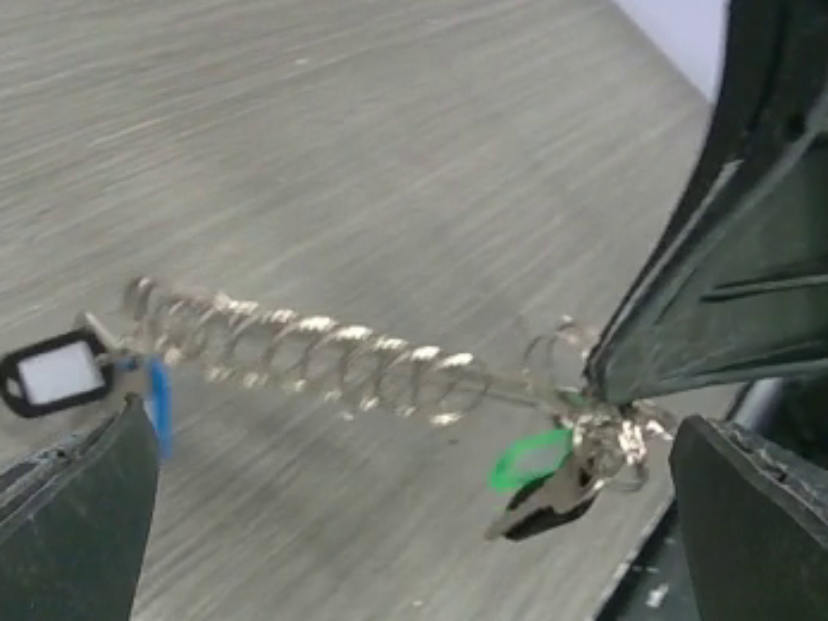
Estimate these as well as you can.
The lateral correction needed for the black tag at column 65, row 373 is to the left.
The approach depth from the fingertips to the black tag at column 65, row 373 is about 3.9 in.
